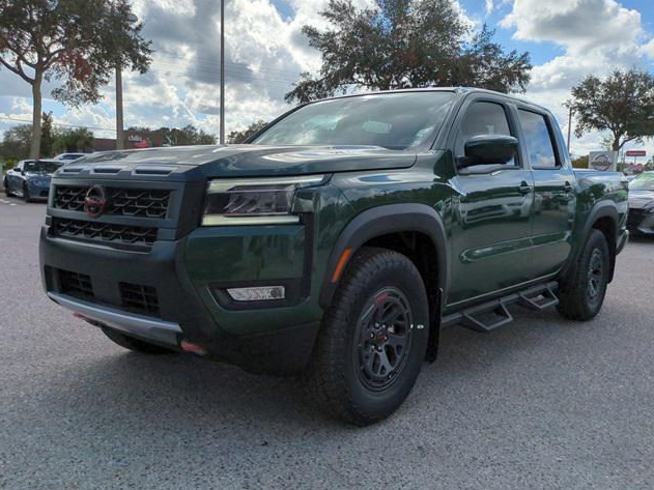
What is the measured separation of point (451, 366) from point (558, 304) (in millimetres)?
1610

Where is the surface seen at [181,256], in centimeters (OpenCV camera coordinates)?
(-61, 5, 242)

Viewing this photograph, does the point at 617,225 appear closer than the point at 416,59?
Yes

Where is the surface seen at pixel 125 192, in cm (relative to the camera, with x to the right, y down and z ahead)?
(-93, -25, 268)

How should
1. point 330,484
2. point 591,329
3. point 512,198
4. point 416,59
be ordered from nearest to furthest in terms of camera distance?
point 330,484 < point 512,198 < point 591,329 < point 416,59

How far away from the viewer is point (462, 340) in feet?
15.1

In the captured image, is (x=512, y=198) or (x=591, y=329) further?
(x=591, y=329)

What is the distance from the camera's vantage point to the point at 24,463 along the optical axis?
2.53 m

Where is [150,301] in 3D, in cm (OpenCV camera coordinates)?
(-78, 25, 257)

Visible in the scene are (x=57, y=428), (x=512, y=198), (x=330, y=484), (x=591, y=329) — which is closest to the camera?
(x=330, y=484)

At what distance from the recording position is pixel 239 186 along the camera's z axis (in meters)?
2.51

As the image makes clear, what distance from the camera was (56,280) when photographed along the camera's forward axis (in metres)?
3.04

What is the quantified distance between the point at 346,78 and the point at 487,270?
25358 millimetres

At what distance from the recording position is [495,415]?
3137 millimetres

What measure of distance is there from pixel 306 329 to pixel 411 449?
794mm

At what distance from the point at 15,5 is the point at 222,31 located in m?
8.19

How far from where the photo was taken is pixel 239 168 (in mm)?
2536

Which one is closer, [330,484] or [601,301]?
[330,484]

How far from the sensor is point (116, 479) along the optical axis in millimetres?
2422

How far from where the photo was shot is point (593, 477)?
2.54 m

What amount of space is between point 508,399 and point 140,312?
2.14m

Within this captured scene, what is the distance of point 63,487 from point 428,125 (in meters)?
2.70

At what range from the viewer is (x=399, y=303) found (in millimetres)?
3020
